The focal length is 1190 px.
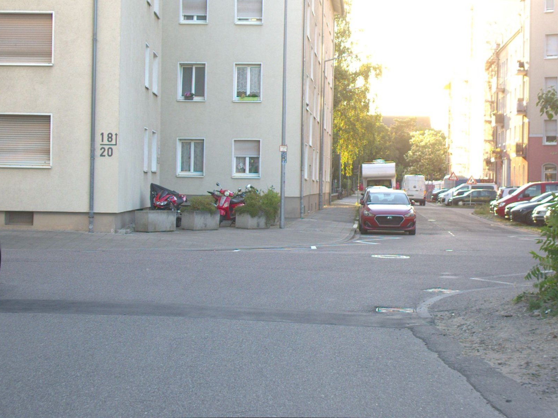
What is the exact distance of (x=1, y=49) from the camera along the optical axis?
32.4 metres

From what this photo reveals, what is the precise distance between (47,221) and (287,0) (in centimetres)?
1944

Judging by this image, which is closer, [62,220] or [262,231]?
[62,220]

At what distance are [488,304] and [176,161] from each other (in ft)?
111

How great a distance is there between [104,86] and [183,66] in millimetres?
17005

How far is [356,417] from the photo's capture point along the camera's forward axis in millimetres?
8393

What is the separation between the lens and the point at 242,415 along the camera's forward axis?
829cm

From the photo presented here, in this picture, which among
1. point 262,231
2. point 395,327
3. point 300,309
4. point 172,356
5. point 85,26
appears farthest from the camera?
point 262,231

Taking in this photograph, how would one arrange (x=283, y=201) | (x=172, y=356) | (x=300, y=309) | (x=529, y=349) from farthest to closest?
1. (x=283, y=201)
2. (x=300, y=309)
3. (x=529, y=349)
4. (x=172, y=356)

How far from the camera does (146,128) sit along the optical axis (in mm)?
36224

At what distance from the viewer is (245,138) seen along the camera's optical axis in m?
48.8

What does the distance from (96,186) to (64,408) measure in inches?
959

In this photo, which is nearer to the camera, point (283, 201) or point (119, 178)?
point (119, 178)

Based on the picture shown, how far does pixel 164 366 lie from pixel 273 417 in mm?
2237

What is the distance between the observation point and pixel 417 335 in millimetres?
13445

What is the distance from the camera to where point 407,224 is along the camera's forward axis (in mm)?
38176

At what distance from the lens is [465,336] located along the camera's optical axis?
43.7 feet

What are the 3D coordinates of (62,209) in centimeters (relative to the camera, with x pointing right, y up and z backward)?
(-589, -1, -3236)

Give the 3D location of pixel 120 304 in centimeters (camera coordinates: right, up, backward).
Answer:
(-197, -118, -1487)

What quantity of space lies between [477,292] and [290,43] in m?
31.3

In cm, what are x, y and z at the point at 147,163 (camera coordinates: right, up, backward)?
(-403, 139, -3651)

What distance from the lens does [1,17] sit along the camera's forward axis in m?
32.4

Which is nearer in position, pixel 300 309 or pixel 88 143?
pixel 300 309
